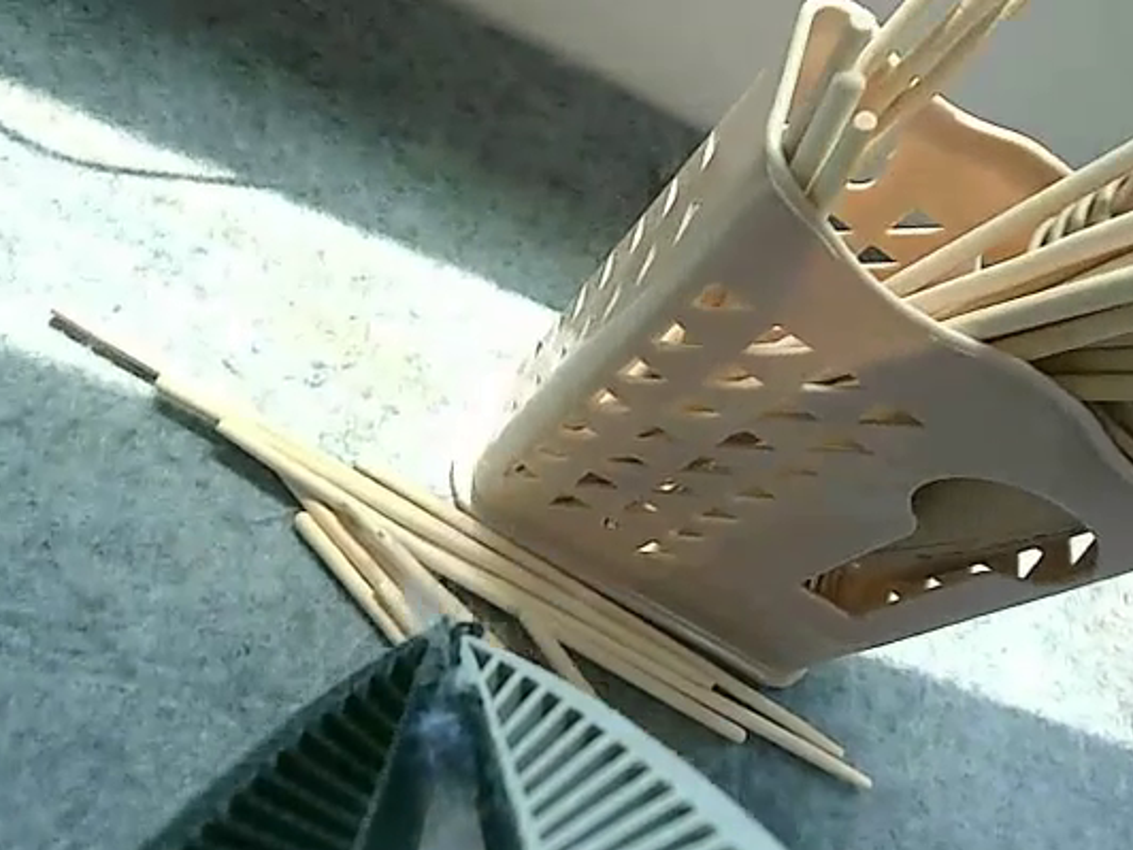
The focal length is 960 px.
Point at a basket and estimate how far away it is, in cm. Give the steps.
Location: (746, 442)
Edge pixels: (629, 234), (1090, 580)
Span in pixels = sqrt((1090 - 629)**2 + (580 - 234)**2) = 576 px
True span ~ 14.5 cm
Depth = focal length * true span / span in pixels = 960 * 14.5 / 576 = 24.2 cm
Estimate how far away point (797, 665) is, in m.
0.323
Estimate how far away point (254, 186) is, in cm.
32.5
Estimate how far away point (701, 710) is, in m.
0.313
